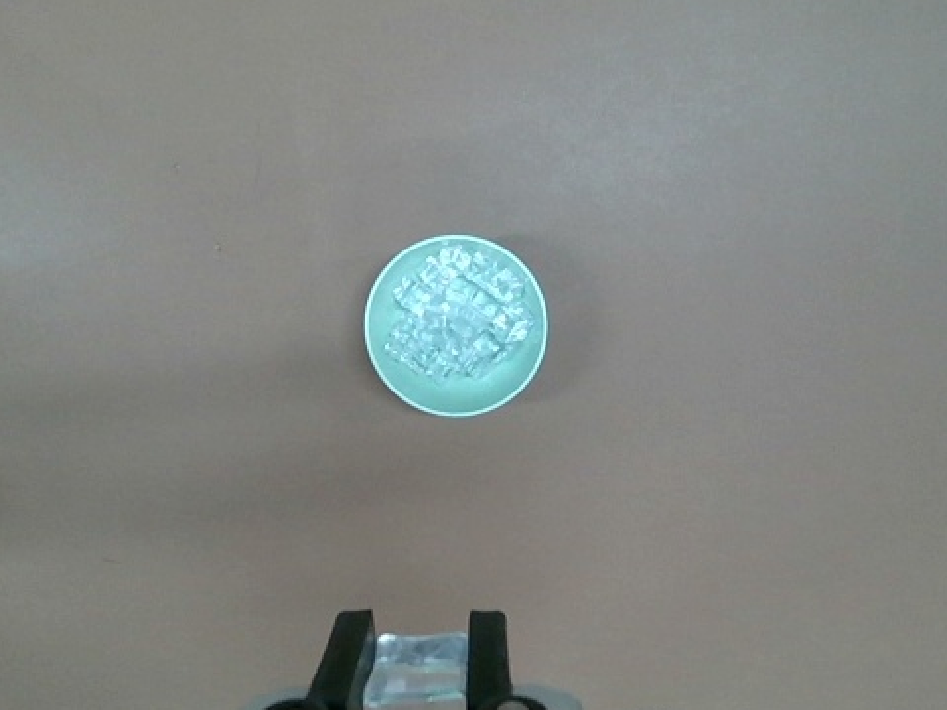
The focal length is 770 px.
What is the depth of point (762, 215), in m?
0.59
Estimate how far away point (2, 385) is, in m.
0.65
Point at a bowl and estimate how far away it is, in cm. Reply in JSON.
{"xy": [462, 397], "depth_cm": 59.8}
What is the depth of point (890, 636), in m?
0.65
